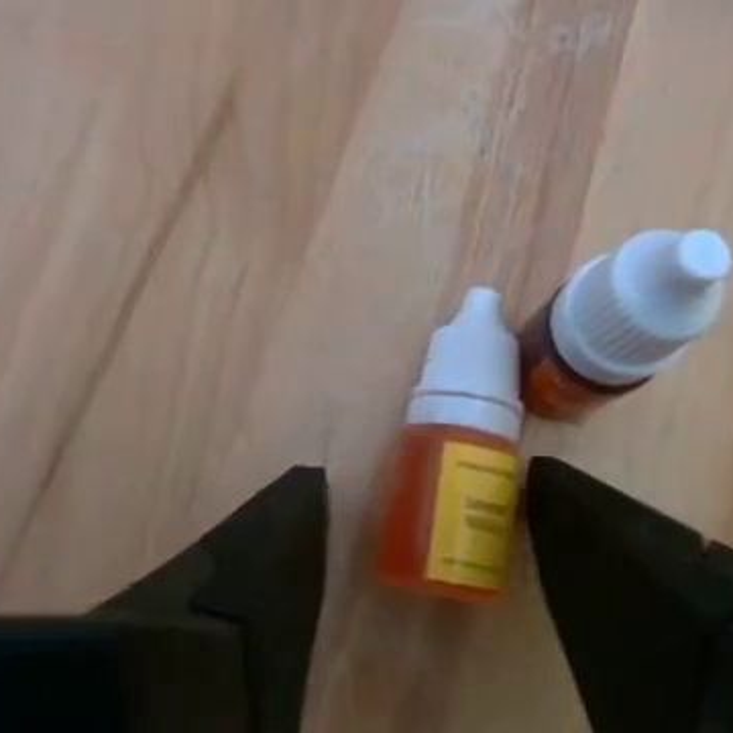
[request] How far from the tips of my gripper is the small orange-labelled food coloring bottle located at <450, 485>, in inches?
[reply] About 0.6 in from the small orange-labelled food coloring bottle located at <450, 485>.
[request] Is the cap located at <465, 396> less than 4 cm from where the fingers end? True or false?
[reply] true
